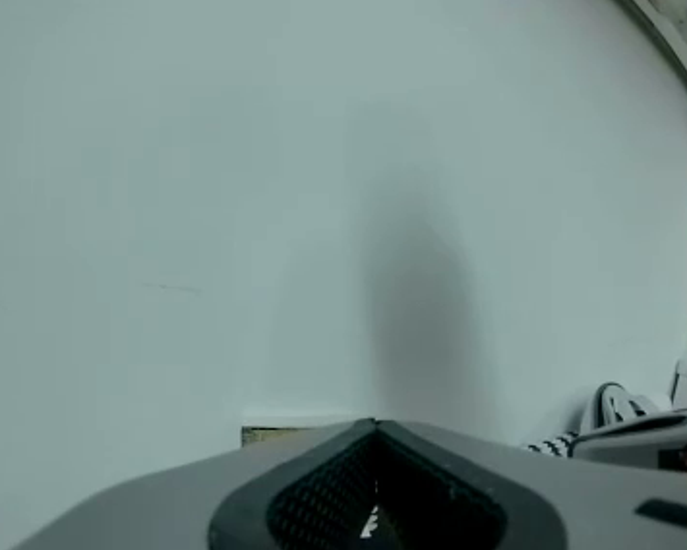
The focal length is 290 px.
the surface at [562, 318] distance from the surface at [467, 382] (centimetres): 34.0
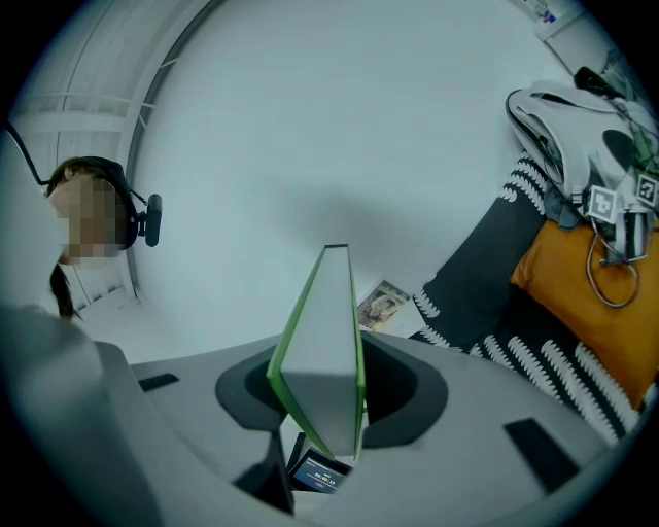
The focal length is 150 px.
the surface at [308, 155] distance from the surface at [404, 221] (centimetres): 37.0
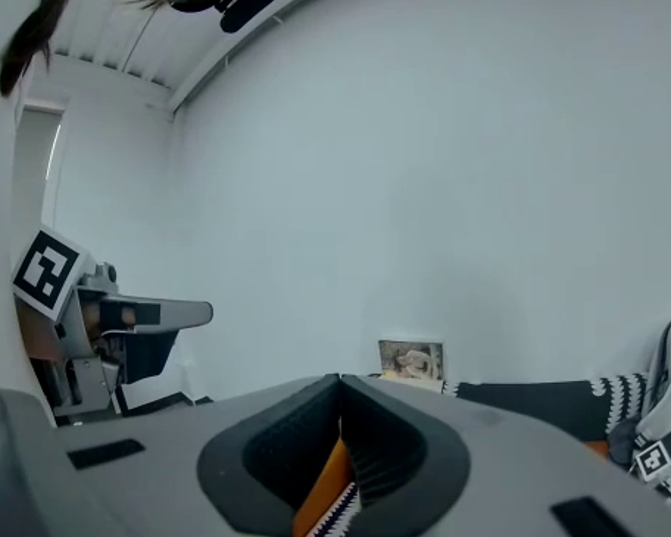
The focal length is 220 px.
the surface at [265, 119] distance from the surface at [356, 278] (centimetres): 99.4
